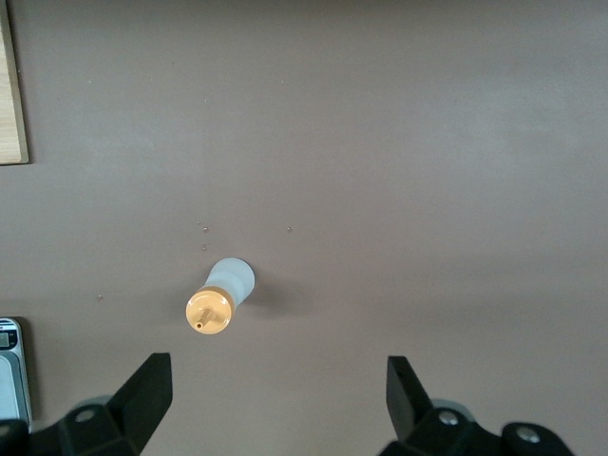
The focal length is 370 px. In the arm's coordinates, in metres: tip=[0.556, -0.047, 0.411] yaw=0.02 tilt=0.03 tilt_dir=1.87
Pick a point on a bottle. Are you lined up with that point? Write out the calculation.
Bottle: at (220, 297)
Spot straight below the gripper: (299, 245)
Error right in the picture ~ -0.089 m
Error up in the picture ~ -0.040 m
Picture right, in the arm's axes = (cos(yaw), sin(yaw)) = (cos(0.02), sin(0.02)) = (1.000, 0.020)
Picture up, in the arm's axes = (-sin(yaw), cos(yaw)) = (-0.020, 1.000)
Move = error right * picture right + error up * picture up = -0.089 * (1.000, 0.020) + (-0.040) * (-0.020, 1.000) = (-0.088, -0.042) m
Goal = tip + move = (0.556, -0.047) + (-0.088, -0.042) = (0.468, -0.089) m
Distance to move = sqrt((-0.088)**2 + (-0.042)**2) = 0.098 m
Lined up (within 0.02 m)? 0.098 >= 0.02, so no
